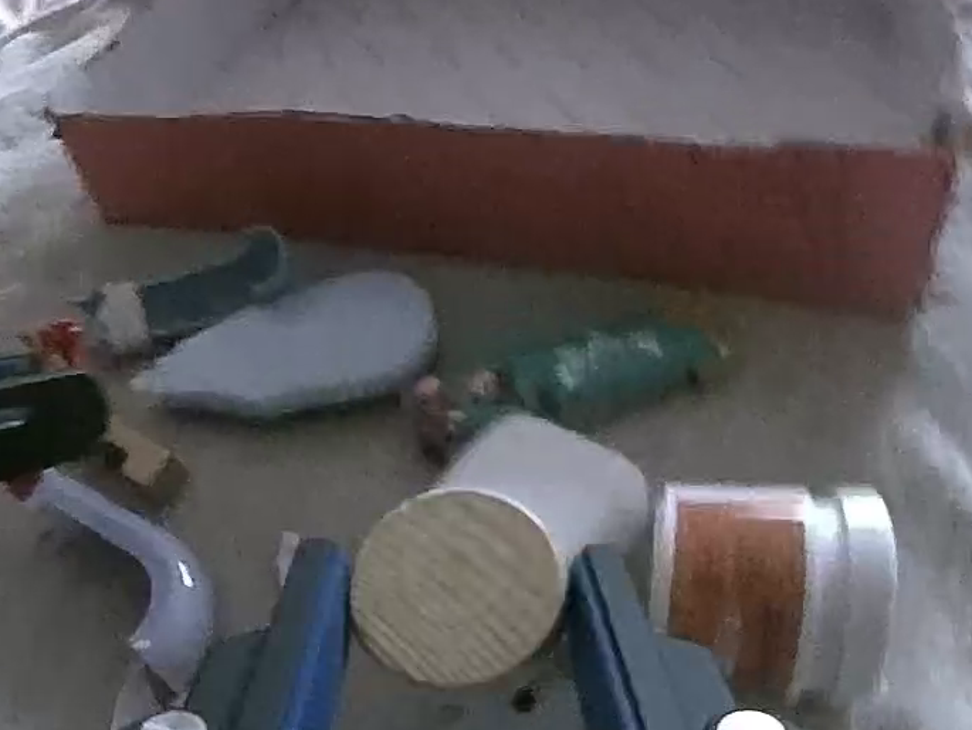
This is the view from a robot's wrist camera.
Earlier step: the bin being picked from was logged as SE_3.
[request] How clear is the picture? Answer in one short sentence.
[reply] The picture is rather dim and blurry, with little fine detail.
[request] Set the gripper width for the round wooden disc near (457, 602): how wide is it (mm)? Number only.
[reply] 29
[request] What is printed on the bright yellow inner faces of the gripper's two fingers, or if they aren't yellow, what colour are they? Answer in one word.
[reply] Blue
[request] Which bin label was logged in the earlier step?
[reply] Bin SE_3
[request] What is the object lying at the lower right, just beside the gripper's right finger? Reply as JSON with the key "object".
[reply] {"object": "white jar with an orange-brown label"}
